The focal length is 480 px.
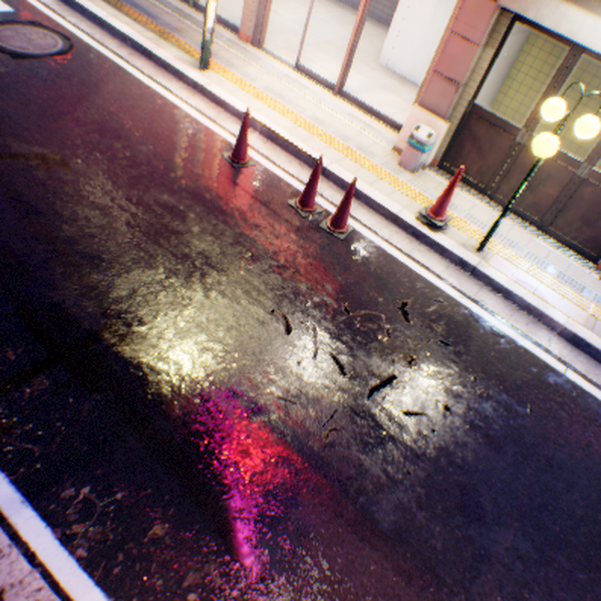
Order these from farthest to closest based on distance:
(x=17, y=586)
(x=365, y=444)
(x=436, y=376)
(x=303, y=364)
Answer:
(x=436, y=376) → (x=303, y=364) → (x=365, y=444) → (x=17, y=586)

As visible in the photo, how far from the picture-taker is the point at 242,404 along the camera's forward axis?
454 cm

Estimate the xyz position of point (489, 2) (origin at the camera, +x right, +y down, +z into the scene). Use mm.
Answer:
(2667, -4186, 6653)

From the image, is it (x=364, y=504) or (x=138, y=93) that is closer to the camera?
(x=364, y=504)

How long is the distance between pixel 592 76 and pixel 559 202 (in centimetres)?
326

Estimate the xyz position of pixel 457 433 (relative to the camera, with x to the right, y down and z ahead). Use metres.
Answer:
(1.63, 1.37, 4.93)

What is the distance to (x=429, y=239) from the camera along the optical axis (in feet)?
22.9

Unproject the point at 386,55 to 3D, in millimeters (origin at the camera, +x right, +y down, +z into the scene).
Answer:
(2070, -5821, 11357)

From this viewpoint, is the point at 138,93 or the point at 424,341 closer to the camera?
the point at 424,341

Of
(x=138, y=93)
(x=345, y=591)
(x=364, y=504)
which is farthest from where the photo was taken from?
(x=138, y=93)

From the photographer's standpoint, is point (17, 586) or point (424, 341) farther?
point (424, 341)

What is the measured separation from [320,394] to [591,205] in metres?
5.37

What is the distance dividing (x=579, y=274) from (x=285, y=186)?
4.70 m

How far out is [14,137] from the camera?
6419mm

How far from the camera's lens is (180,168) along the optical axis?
689cm

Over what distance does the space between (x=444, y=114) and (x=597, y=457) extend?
17.9ft

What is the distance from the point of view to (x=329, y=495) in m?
4.15

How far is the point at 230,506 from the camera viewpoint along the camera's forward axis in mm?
3890

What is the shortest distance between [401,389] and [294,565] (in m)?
2.11

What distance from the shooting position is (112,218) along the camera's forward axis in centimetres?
583

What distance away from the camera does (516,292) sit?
6.54 meters

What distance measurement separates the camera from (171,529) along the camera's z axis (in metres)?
3.68

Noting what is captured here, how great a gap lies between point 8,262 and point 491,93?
894 cm
